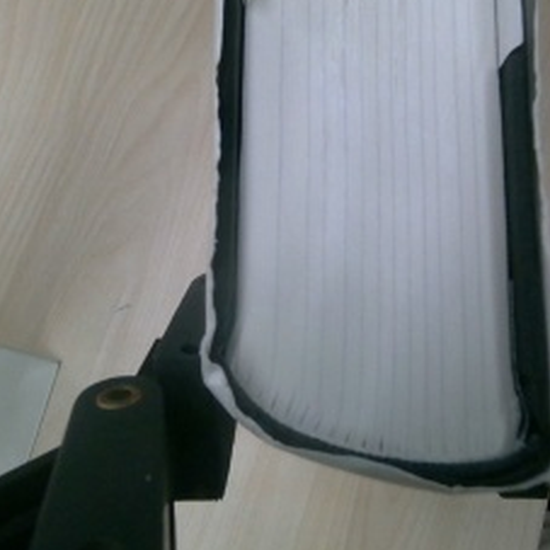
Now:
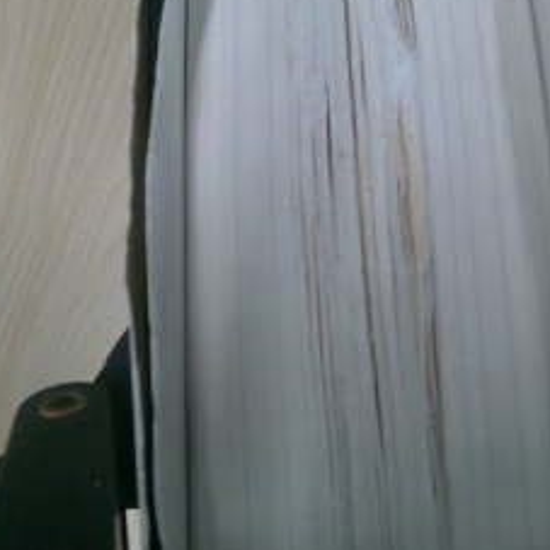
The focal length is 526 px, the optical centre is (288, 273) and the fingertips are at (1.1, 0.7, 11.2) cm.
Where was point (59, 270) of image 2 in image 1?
[81, 167]
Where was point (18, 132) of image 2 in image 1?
[53, 49]
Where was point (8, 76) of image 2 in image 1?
[47, 2]
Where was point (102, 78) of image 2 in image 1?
[131, 5]
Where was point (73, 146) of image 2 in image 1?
[101, 63]
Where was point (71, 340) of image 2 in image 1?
[89, 227]
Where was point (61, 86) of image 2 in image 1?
[94, 11]
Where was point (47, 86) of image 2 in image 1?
[81, 11]
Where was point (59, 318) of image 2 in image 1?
[79, 209]
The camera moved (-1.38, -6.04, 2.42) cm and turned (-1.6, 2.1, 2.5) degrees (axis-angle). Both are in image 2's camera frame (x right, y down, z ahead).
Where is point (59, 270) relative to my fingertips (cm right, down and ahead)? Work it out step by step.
Match in image 1: (81, 167)
Lens distortion: small
Without the rotation = (81, 167) rotated by (1.6, -2.1, -2.5) degrees = (52, 160)
Shift in y = 160 − 270 = -110 px
Pixels from centre = 160 − 273 = -113 px
Depth = (focal length × move down − pixels from centre × move ahead) ÷ shift = (526 × (-6.04) − (-113) × 2.42) ÷ (-110) = (-3177.04 − (-273.46)) ÷ (-110) = -2903.58 ÷ (-110) = 26.4 cm
Right of the camera = (x − centre x) × depth ÷ focal length = (59 − 288) × 26.4 ÷ 526 = -11.5 cm
Down from the camera = (y − centre y) × depth ÷ focal length = (270 − 273) × 26.4 ÷ 526 = -0.2 cm
From the fingertips = (right, down, depth) − fingertips = (-11.5, -0.2, 26.4) − (1.1, 0.7, 11.2) = (-12.6, -0.9, 15.2) cm
Between the fingers? no
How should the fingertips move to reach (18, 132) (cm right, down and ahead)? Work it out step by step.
Match in image 1: (53, 49)
Lens distortion: small
Without the rotation = (53, 49) rotated by (1.6, -2.1, -2.5) degrees = (16, 39)
Shift in y = 39 − 132 = -93 px
Pixels from centre = 39 − 273 = -234 px
Depth = (focal length × move down − pixels from centre × move ahead) ÷ shift = (526 × (-6.04) − (-234) × 2.42) ÷ (-93) = (-3177.04 − (-566.28)) ÷ (-93) = -2610.76 ÷ (-93) = 28.1 cm
Right of the camera ≈ -14.6 cm
Down from the camera ≈ -7.6 cm
From the fingertips = (right, down, depth) − fingertips = (-14.6, -7.6, 28.1) − (1.1, 0.7, 11.2) = (-15.7, -8.3, 16.9) cm
Between the fingers? no
